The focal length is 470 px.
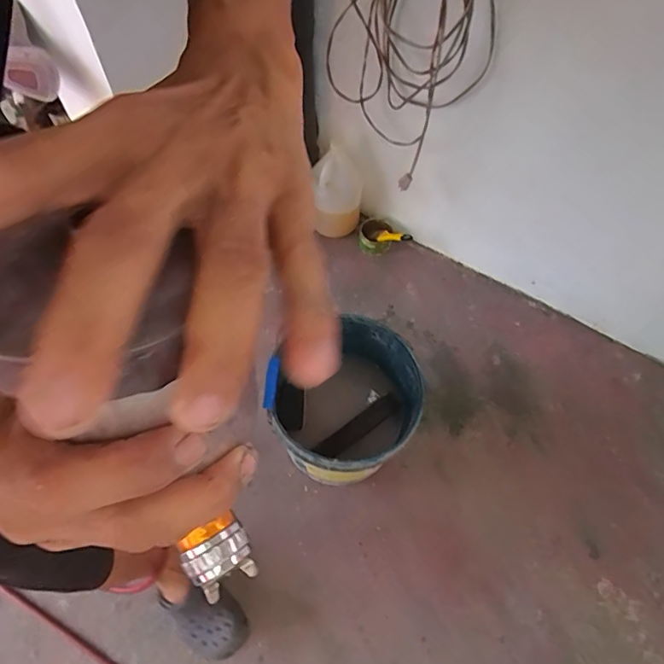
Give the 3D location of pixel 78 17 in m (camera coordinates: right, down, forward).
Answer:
(-0.448, -0.557, 0.841)

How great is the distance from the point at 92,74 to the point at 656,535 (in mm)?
1585

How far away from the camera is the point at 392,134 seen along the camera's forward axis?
1.24 metres

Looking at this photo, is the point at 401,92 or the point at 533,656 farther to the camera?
the point at 401,92

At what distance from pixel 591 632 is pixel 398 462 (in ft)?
1.73

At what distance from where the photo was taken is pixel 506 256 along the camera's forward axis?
54.65 inches

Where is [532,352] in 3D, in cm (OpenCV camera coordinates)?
(56.6, 5.7, 134.2)

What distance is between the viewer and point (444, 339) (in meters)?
1.36

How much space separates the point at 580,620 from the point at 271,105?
1.23 meters

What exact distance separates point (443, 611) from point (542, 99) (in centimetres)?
107.3

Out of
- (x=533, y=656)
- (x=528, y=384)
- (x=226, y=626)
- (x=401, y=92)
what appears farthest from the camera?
(x=528, y=384)

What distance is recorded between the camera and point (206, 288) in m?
0.13

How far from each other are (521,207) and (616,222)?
0.22 metres

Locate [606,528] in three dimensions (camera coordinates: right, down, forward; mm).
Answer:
(645, 463, 1116)

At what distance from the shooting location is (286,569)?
3.434ft

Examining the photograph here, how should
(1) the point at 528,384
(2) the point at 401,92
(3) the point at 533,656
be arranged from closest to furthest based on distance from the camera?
(3) the point at 533,656, (2) the point at 401,92, (1) the point at 528,384

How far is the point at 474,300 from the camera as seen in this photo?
1404mm

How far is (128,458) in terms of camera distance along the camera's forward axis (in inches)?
6.16

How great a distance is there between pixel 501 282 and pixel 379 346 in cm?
61.6

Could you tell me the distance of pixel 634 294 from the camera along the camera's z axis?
130.8cm

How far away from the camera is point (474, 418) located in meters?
1.24

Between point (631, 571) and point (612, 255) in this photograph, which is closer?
point (631, 571)

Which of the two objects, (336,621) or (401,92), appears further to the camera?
(401,92)
